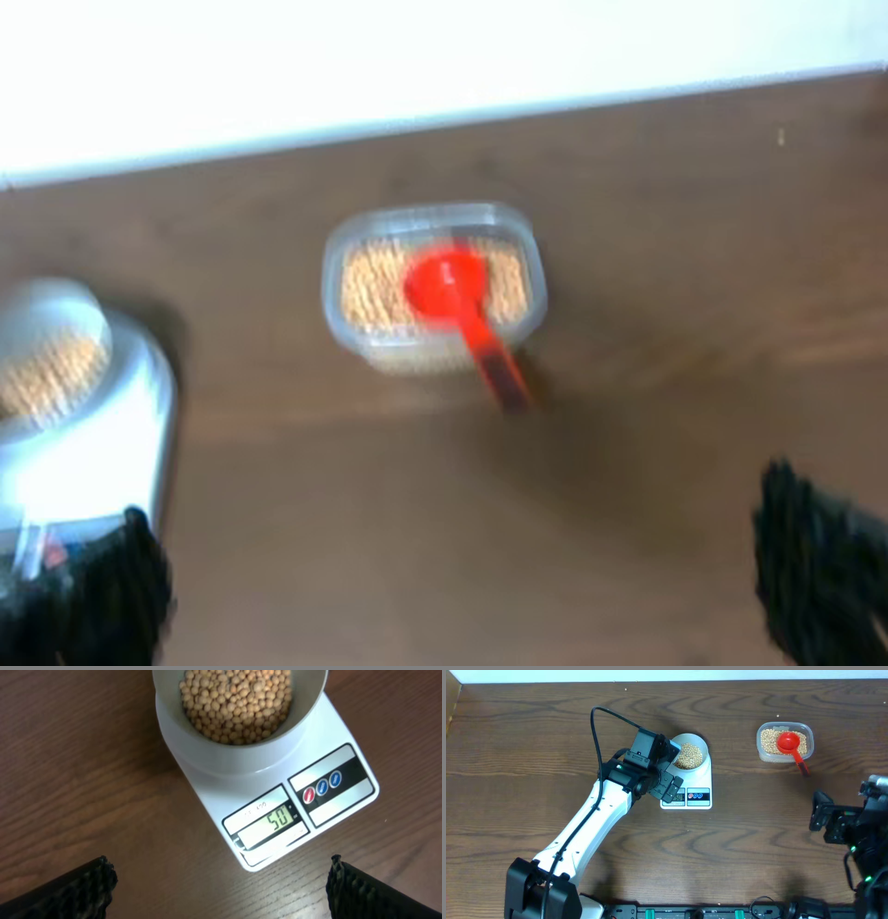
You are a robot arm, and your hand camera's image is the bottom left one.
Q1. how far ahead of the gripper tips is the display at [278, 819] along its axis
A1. 0.109 m

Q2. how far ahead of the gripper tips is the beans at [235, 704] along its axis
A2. 0.120 m

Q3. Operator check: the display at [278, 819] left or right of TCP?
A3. right

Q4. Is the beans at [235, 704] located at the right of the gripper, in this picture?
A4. yes

